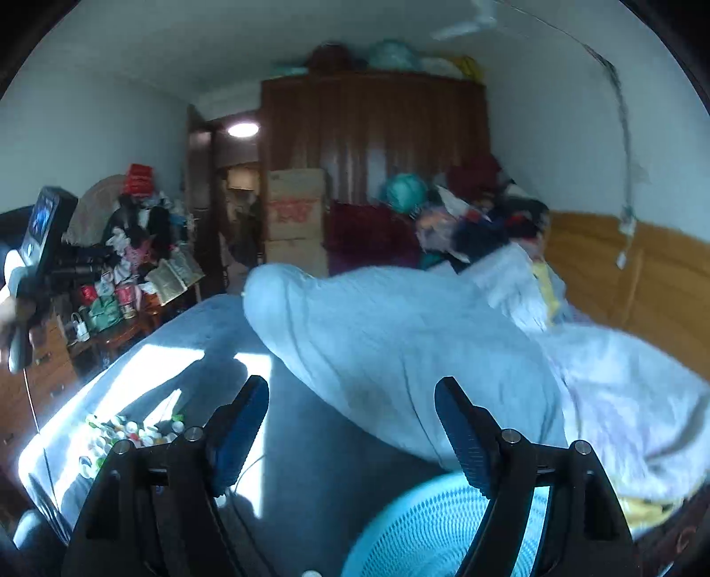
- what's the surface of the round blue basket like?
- it's covered in lots of small holes.
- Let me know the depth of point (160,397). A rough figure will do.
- 62 cm
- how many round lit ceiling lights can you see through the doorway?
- just one
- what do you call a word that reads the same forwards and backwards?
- a palindrome
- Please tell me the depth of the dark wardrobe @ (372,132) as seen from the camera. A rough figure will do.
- 184 cm
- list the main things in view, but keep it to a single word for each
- bed, duvet, basket, wardrobe, boxes, clothes, door, headboard, light
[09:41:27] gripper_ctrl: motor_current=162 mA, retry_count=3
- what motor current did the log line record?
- 162 mA
